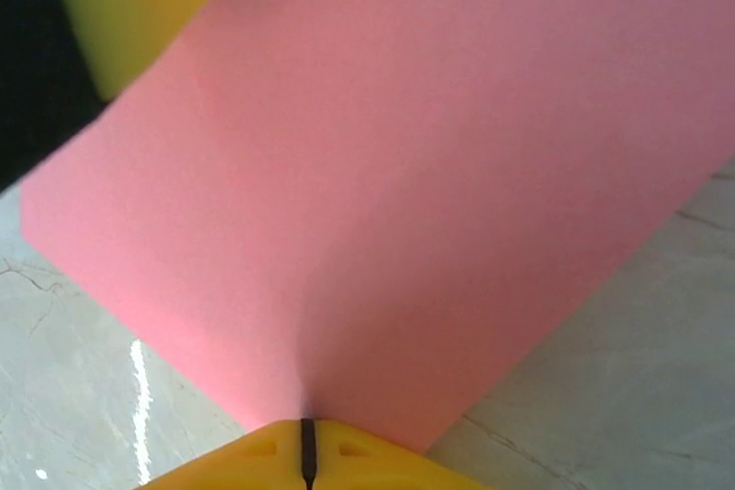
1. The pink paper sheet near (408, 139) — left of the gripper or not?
no
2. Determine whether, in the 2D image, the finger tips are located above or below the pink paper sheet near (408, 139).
below
